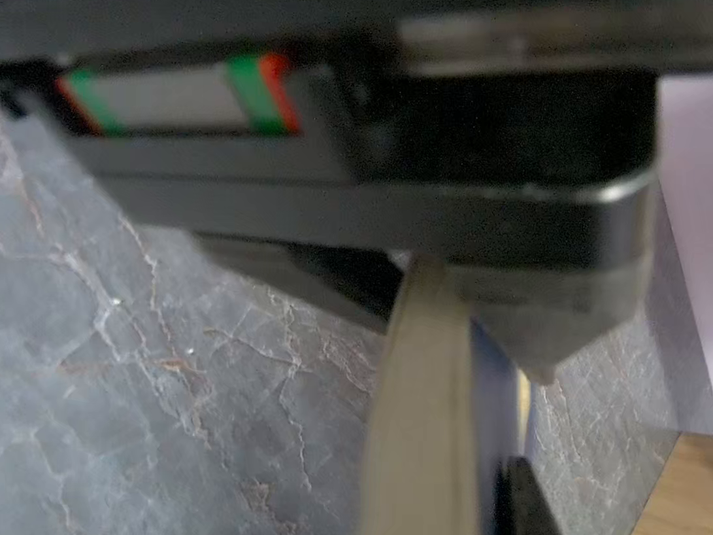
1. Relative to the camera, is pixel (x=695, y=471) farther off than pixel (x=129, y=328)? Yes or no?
Yes
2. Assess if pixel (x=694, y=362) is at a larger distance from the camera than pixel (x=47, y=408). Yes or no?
Yes
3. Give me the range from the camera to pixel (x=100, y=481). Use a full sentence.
The z-distance from the camera to pixel (x=100, y=481) is 20.6 cm.
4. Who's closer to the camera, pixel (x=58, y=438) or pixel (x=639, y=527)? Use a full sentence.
Between pixel (x=58, y=438) and pixel (x=639, y=527), the one closer to the camera is pixel (x=58, y=438).
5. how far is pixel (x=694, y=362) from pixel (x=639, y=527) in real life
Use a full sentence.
From pixel (x=639, y=527) to pixel (x=694, y=362) it is 22.2 cm.
